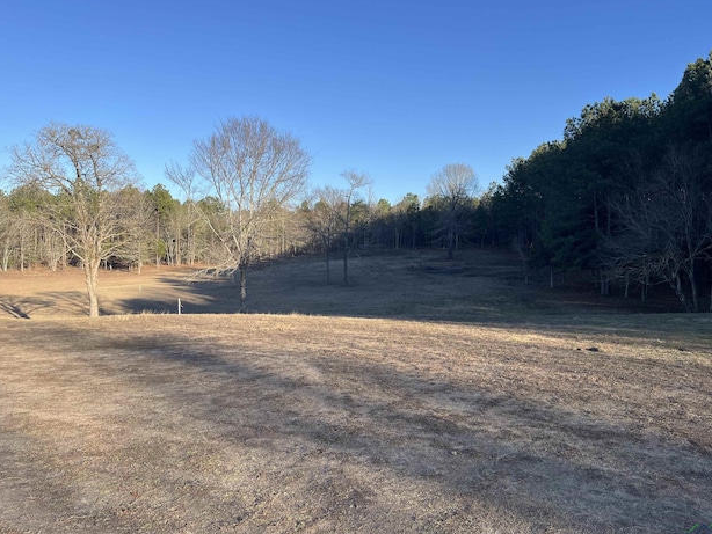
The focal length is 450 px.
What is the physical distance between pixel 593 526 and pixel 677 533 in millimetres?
461

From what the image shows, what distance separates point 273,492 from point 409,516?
3.26 ft

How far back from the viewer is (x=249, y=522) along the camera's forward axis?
9.37 ft

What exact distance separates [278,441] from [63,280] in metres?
56.3

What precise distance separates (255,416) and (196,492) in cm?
165

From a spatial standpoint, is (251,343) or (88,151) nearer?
(251,343)

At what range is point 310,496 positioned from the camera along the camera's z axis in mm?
3159

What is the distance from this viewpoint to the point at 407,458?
12.3 ft

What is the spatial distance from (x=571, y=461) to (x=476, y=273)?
1634 inches

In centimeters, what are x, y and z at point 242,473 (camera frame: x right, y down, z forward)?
(-88, 161, 353)

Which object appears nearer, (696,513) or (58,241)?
(696,513)

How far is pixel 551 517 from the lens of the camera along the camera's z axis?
285 cm

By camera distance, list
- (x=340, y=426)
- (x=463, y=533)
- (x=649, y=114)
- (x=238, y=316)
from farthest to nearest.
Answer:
1. (x=649, y=114)
2. (x=238, y=316)
3. (x=340, y=426)
4. (x=463, y=533)

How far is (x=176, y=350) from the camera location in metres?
8.86

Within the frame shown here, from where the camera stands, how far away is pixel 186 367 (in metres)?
7.33

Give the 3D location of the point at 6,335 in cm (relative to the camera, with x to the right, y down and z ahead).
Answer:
(-852, 167, 1107)

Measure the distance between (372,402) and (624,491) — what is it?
8.96 ft

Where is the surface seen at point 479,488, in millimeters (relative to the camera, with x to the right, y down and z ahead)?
(885, 1586, 3223)

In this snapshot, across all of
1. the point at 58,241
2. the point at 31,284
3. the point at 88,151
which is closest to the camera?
the point at 88,151

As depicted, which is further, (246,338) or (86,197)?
(86,197)

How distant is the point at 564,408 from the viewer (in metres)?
4.95

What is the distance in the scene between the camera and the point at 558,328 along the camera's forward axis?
12473 millimetres

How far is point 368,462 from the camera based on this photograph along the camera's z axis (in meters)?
3.67
